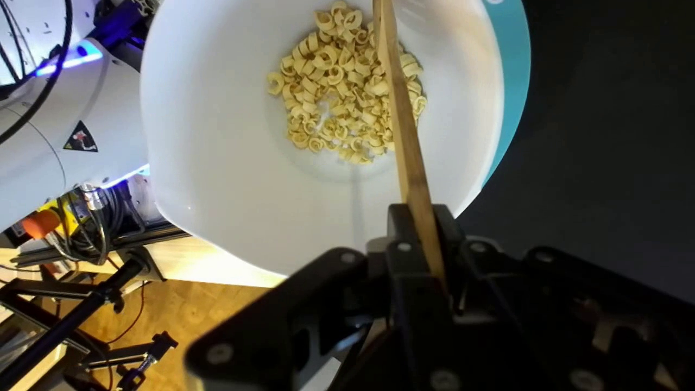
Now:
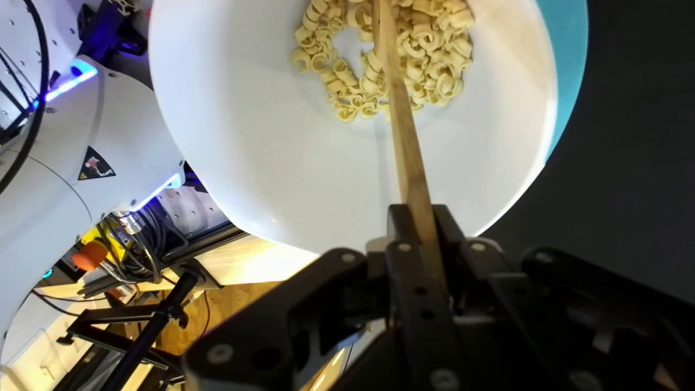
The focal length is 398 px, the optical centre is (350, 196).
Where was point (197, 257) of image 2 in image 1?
[147, 246]
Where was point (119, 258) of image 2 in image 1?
[69, 232]
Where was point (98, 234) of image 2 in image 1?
[55, 204]
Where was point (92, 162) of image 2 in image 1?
[79, 135]
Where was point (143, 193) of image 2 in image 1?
[117, 173]
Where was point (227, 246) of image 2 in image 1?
[180, 241]
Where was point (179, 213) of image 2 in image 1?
[142, 200]
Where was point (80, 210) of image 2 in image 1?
[57, 176]
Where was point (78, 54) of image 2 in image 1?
[87, 36]
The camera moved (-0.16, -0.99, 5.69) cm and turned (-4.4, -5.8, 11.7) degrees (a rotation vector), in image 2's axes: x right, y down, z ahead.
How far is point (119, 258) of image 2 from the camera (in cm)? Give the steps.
In image 1: (69, 232)
Lens distortion: small
Without the rotation = (69, 232) rotated by (4.4, 5.8, -11.7) degrees = (136, 249)
Shift in x = 136 - 119 = 17 px
Pixels from centre = 136 - 350 = -214 px
Depth = (focal length * move right - pixels from centre * move ahead) / shift = (398 * (-0.16) - (-214) * 5.69) / 17 = (-63.68 - (-1217.66)) / 17 = 1153.98 / 17 = 67.9 cm
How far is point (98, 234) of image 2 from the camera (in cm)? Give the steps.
In image 1: (55, 204)
Lens distortion: small
Without the rotation = (55, 204) rotated by (4.4, 5.8, -11.7) degrees = (118, 226)
Shift in x = 118 - 98 = 20 px
Pixels from centre = 118 - 350 = -232 px
Depth = (focal length * move right - pixels from centre * move ahead) / shift = (398 * (-0.16) - (-232) * 5.69) / 20 = (-63.68 - (-1320.08)) / 20 = 1256.4 / 20 = 62.8 cm
